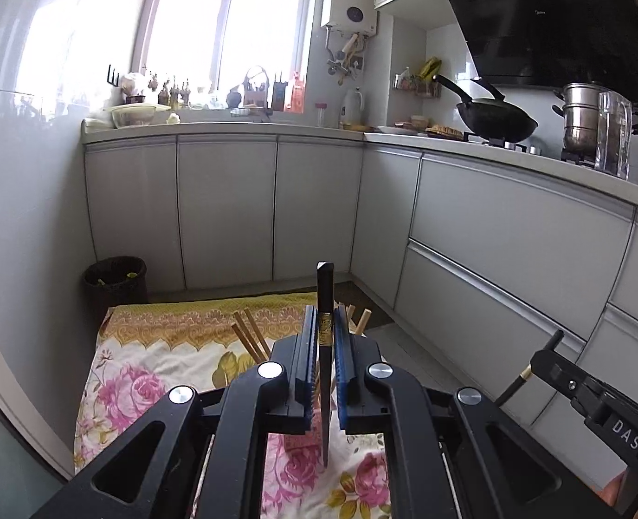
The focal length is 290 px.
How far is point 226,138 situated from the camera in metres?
0.983

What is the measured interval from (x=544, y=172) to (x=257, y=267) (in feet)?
3.718

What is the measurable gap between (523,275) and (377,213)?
0.695 m

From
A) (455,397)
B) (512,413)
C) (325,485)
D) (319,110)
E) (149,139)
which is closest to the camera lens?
(455,397)

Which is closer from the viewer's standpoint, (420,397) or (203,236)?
(420,397)

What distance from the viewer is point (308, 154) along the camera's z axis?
44.84 inches

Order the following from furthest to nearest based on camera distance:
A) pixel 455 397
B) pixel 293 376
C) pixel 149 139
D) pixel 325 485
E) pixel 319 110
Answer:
pixel 319 110, pixel 149 139, pixel 325 485, pixel 293 376, pixel 455 397

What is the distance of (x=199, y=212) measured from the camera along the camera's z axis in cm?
105.6

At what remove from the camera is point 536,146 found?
88.8 cm

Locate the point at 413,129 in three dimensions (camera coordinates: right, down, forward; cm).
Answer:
(52.1, -71.1, 140.4)

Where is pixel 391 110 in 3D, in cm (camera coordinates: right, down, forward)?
(40.6, -83.5, 142.4)

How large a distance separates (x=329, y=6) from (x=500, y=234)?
1.573m

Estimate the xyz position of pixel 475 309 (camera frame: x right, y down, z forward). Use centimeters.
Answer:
(47.0, 15.6, 76.3)

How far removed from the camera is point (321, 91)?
153.1 cm

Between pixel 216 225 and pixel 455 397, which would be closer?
pixel 455 397

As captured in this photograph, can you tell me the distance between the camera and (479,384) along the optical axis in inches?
29.44

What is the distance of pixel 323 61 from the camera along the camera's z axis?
1.447 m

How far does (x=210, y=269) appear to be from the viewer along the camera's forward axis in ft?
3.832

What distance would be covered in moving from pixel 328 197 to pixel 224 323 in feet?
2.631

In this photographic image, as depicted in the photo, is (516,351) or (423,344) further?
(423,344)

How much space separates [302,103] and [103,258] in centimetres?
136.1

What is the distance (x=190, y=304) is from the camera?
67.2 cm

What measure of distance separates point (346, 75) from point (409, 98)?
0.431 m
